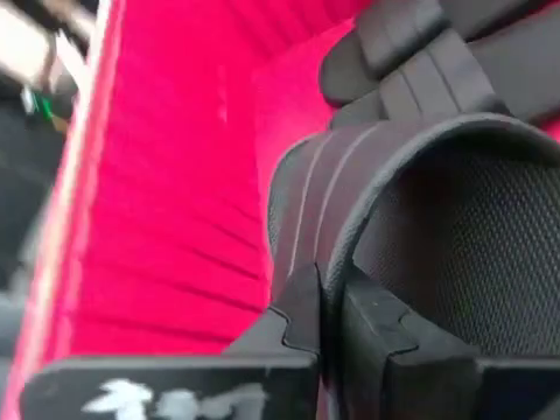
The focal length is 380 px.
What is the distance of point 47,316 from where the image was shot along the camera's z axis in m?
0.20

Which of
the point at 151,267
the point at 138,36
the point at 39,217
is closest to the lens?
the point at 151,267

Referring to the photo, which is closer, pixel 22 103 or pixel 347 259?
pixel 347 259

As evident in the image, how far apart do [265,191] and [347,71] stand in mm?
153

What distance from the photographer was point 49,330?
0.19 m

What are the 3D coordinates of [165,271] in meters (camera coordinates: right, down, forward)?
(-0.082, 0.044, 0.271)

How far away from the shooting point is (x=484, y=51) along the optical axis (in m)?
0.32

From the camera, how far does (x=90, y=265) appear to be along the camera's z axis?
22.2 cm

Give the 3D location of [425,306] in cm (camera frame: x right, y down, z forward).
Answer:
(6.2, 4.1, 16.0)

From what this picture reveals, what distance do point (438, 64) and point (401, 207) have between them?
198 millimetres

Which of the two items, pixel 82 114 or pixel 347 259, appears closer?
pixel 347 259

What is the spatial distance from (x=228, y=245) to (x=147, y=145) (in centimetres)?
11.1

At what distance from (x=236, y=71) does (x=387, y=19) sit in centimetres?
20.1

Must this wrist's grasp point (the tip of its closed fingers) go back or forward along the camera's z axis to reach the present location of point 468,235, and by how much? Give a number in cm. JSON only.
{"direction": "forward", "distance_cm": 3.9}

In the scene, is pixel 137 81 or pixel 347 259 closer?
pixel 347 259

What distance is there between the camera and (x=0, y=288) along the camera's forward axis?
83.75 inches

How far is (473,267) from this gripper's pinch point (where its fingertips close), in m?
0.07

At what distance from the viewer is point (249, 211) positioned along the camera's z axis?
397mm

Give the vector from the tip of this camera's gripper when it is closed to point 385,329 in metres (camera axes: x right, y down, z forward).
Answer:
(0.005, 0.002, -0.044)

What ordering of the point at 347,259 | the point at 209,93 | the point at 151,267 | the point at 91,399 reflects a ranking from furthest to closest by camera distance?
the point at 209,93 → the point at 151,267 → the point at 347,259 → the point at 91,399

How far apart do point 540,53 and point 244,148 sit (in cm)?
28.7

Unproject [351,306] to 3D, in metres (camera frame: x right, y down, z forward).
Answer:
(0.015, 0.020, 0.077)

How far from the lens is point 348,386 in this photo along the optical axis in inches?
3.18

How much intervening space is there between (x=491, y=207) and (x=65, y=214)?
0.737ft

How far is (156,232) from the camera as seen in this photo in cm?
27.7

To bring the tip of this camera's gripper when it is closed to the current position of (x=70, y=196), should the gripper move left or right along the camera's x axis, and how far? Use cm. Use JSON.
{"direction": "left", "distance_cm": 14.1}

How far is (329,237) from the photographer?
3.87 inches
